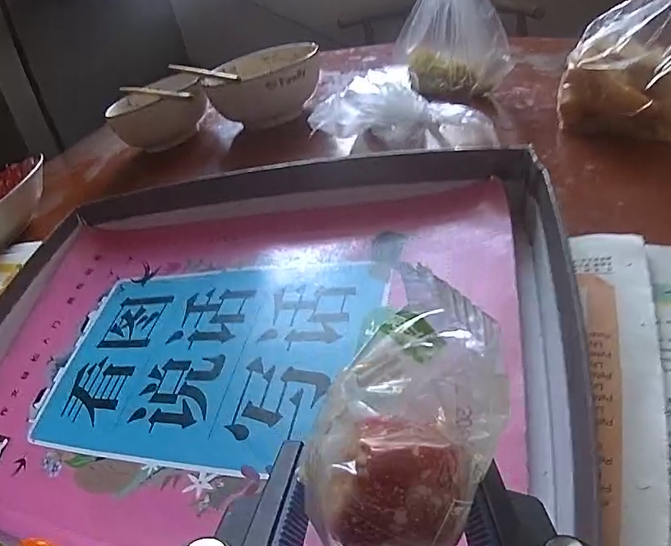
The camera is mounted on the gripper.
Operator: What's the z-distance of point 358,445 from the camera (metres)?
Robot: 0.094 m
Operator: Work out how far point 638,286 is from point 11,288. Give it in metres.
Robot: 0.348 m
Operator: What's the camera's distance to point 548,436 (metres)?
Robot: 0.142 m
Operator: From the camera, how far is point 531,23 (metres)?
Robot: 1.060 m
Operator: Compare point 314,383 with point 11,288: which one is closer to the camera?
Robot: point 314,383
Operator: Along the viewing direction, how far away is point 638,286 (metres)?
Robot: 0.196 m
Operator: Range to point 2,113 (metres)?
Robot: 0.774 m
